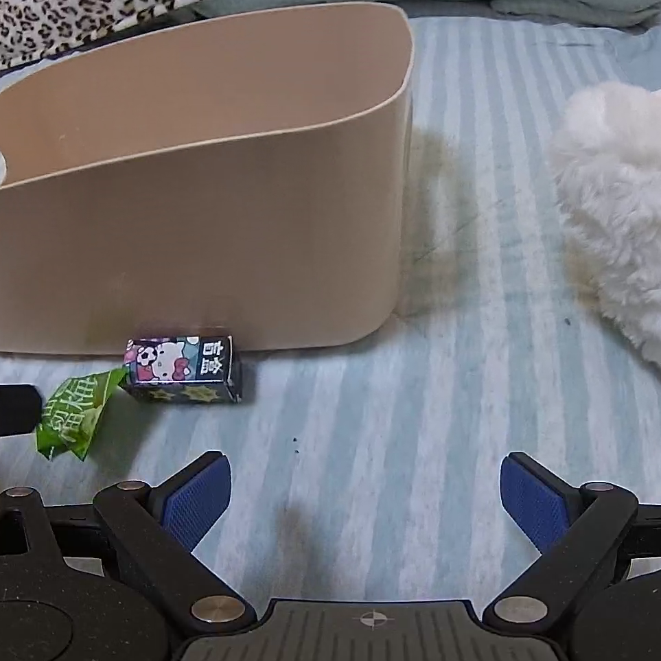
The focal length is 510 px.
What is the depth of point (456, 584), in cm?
17.1
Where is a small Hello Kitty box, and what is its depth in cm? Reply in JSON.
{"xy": [167, 369], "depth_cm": 20.7}
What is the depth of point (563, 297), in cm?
24.7
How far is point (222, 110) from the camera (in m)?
0.322
